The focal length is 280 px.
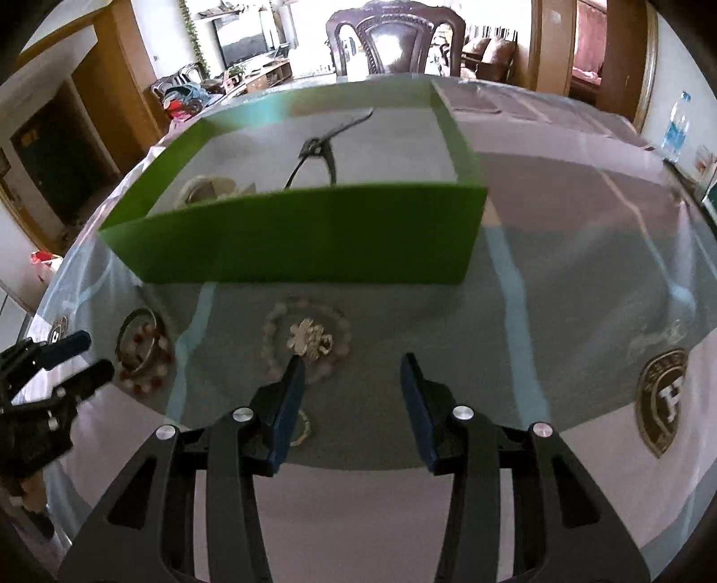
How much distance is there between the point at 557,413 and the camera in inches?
4.27

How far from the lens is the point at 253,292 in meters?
0.178

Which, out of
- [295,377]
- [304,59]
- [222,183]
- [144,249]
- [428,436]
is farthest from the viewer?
[304,59]

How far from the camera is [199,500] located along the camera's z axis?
110 millimetres

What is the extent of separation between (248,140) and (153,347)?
0.252 m

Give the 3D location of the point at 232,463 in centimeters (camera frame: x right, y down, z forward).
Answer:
(-3.2, 4.4, 5.6)

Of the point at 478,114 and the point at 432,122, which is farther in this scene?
the point at 478,114

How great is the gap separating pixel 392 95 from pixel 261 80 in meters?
4.141

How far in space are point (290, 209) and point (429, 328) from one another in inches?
3.80

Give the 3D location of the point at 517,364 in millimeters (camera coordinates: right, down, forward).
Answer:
(89, 40, 129)

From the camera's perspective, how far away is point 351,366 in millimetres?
143

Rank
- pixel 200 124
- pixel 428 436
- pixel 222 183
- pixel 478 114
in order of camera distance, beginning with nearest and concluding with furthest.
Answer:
pixel 428 436, pixel 222 183, pixel 200 124, pixel 478 114

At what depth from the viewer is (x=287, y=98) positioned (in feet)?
0.789

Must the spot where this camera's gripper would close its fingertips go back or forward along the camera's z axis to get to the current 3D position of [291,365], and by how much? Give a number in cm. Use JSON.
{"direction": "back", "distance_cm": 1.9}

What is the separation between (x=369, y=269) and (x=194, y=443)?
0.404 ft

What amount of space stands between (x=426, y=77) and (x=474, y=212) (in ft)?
1.763

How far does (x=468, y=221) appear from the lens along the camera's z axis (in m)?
0.118

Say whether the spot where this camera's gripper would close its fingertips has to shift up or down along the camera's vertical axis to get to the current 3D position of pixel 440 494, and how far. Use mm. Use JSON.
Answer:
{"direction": "down", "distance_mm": 59}

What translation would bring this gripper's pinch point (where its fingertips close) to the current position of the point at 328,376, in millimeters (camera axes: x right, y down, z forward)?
(-15, 8, 12)

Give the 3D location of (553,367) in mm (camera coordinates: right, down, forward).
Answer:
(113, 43, 123)

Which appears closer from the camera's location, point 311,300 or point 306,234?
point 306,234

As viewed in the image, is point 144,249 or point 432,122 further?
point 432,122

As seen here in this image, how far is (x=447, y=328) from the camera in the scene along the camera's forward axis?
0.483 ft

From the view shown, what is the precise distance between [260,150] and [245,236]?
204mm

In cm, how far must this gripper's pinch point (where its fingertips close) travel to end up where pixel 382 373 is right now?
1.7

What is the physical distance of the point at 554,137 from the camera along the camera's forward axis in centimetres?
24.9

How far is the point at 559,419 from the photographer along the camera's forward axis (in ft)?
0.348
